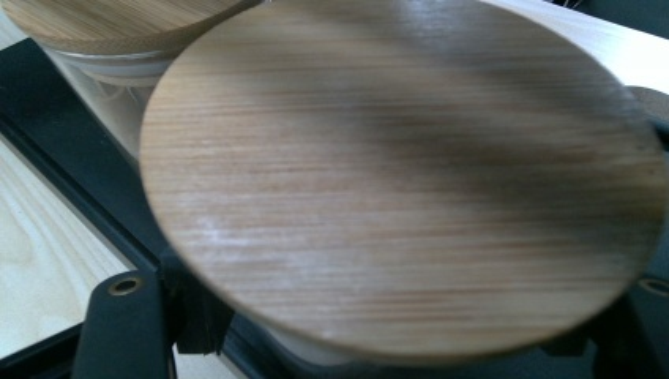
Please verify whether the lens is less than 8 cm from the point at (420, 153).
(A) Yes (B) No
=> A
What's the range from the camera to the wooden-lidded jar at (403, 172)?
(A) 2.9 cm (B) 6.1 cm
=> B
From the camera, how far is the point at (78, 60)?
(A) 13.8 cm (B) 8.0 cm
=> B
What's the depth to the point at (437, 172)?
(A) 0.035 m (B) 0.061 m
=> B
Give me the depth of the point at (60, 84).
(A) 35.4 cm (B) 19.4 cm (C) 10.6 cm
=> B
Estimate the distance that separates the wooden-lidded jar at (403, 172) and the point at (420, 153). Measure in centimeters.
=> 0.5 cm
